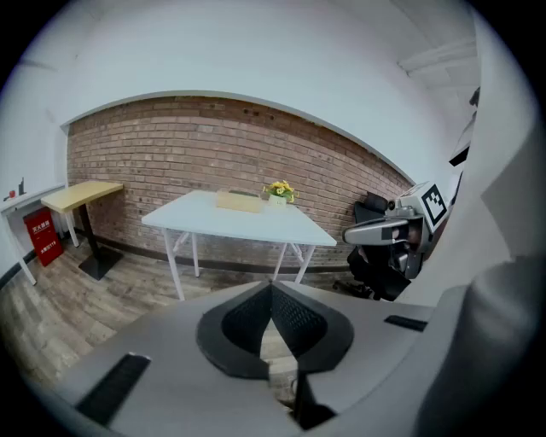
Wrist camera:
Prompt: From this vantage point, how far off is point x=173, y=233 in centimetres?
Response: 99.3

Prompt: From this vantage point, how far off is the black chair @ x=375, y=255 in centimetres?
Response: 19.7

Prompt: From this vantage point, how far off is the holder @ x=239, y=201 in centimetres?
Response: 63.6

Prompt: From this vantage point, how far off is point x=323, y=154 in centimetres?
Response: 95.7

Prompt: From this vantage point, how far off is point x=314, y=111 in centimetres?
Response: 70.7

